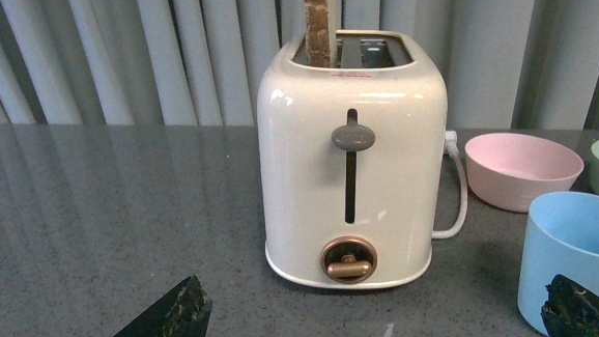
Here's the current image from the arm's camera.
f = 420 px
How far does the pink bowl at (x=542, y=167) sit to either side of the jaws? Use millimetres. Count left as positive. -233
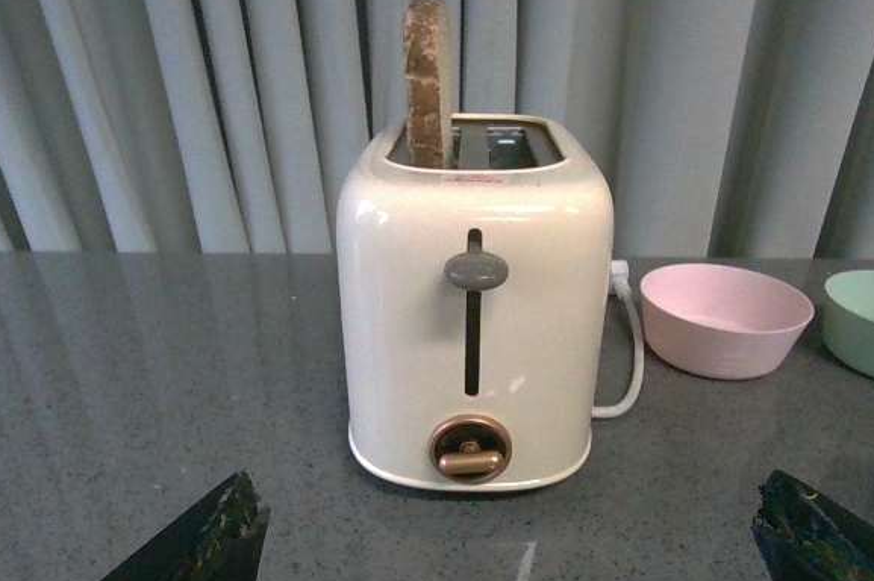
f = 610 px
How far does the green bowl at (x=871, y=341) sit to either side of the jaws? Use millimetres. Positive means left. -285
